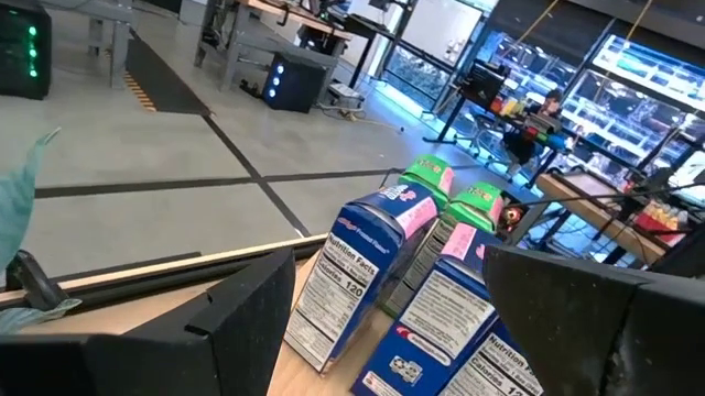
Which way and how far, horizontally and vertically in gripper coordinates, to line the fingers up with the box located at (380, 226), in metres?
It's 0.003 metres right and 0.025 metres down.
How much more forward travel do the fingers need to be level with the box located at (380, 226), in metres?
0.083 metres or so.
